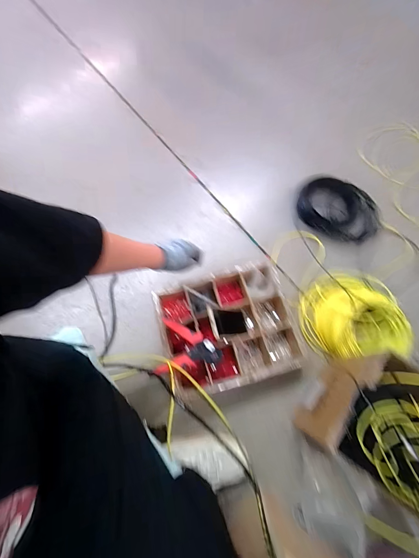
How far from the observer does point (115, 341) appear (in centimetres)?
74.0

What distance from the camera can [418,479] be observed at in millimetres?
466

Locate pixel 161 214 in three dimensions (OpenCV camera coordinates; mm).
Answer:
(-167, -223, 908)

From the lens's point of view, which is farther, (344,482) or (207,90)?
(207,90)

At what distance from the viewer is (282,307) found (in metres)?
0.68

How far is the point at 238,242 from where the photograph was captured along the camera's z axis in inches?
32.42

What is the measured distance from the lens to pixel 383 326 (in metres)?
0.67

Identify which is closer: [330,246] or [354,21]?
[330,246]

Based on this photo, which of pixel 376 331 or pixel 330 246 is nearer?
pixel 376 331

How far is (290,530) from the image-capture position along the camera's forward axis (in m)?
0.49

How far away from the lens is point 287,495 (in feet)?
1.81

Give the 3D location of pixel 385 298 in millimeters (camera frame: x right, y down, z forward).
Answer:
(462, 52, 687)

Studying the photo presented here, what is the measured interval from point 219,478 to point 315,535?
0.640 feet

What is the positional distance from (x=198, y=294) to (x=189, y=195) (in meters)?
0.39

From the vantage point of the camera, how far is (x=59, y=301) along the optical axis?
0.75 metres

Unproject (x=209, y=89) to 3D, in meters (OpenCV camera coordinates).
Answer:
(0.001, -1.227, 1.686)

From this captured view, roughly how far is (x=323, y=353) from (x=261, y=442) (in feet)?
0.90

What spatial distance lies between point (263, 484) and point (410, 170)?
3.430 feet

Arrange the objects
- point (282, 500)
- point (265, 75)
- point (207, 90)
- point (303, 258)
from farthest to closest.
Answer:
point (207, 90) → point (265, 75) → point (303, 258) → point (282, 500)

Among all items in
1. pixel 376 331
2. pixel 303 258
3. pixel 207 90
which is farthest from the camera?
pixel 207 90

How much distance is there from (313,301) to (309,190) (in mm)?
354

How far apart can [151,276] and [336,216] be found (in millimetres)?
607

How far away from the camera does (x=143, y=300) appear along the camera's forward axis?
776 millimetres
